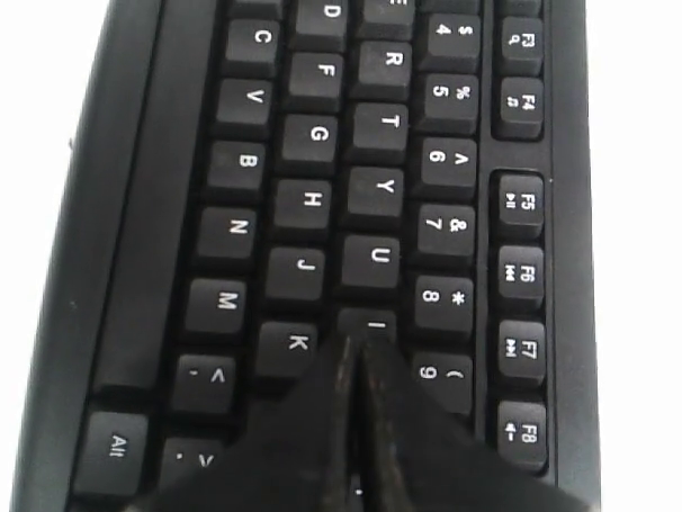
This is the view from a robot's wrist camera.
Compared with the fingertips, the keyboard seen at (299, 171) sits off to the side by 1.5 cm to the left.
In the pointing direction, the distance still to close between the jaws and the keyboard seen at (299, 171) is 4.9 cm.
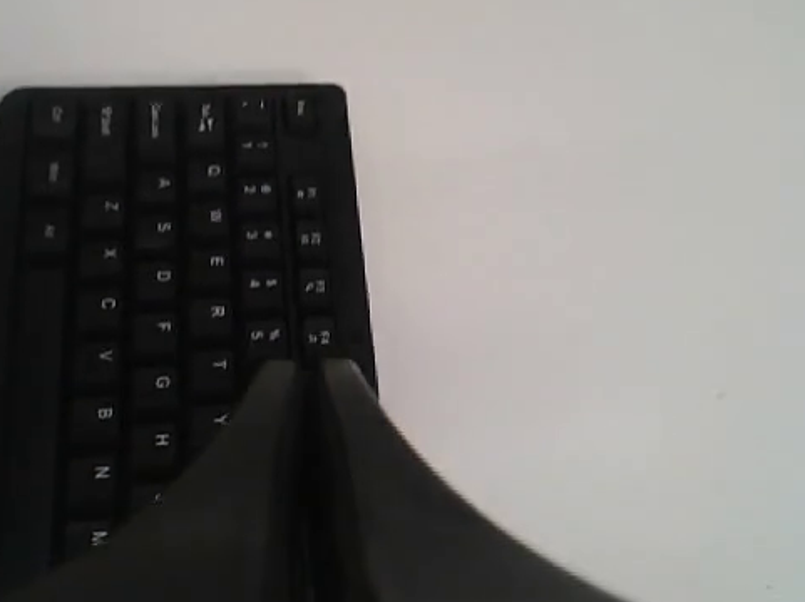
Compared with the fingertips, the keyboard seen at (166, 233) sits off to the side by 4.7 cm to the left.
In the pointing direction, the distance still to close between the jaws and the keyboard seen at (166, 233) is 18.4 cm.
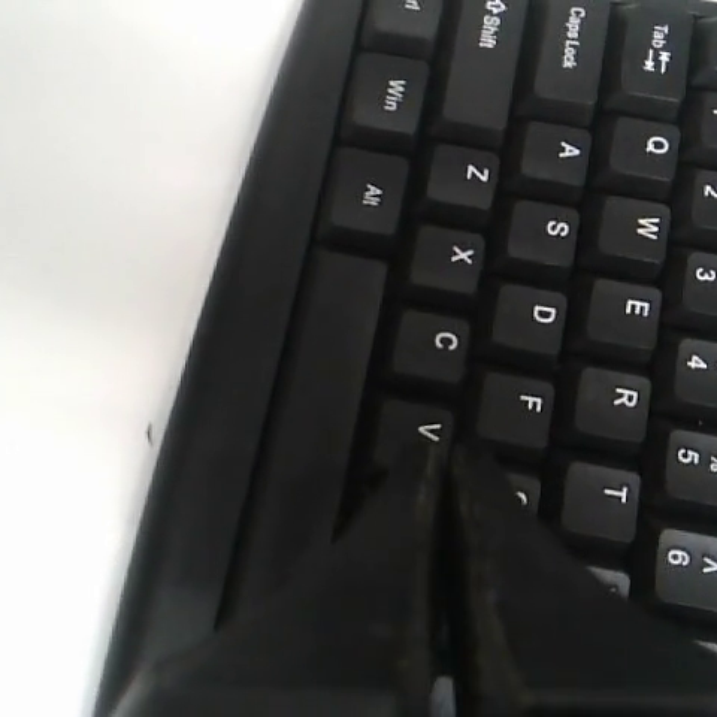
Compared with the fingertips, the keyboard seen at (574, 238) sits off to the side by 2.9 cm to the right.
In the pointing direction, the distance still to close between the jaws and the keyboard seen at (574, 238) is 5.4 cm.
